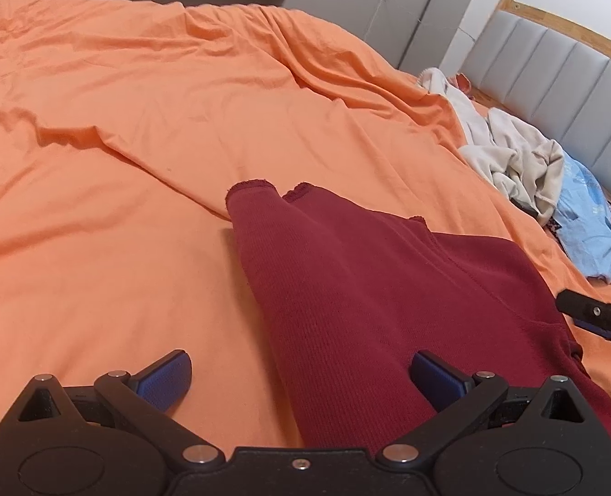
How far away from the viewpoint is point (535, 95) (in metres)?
0.977

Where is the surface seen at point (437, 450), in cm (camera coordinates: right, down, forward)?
(2.8, 4.1, 5.8)

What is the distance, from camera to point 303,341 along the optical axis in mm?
143

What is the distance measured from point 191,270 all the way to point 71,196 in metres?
0.134

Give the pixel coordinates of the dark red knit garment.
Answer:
(370, 297)

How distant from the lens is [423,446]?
60 millimetres

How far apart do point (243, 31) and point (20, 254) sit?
0.725 m

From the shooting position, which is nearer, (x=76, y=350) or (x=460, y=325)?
(x=76, y=350)

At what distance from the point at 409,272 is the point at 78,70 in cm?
62.1

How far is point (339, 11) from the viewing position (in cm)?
144.9

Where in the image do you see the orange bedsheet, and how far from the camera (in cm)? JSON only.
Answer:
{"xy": [92, 196], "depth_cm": 24.0}

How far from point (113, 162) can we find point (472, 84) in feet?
4.878

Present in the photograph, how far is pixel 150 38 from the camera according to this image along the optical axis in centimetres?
59.0

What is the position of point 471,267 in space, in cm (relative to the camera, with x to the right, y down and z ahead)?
(13.6, 1.4, 25.6)

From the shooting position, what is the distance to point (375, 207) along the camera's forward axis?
1.270 feet

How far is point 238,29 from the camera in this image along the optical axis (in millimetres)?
674

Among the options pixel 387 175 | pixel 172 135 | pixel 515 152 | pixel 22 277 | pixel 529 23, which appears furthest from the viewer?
pixel 529 23

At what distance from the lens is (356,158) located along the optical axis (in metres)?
0.463
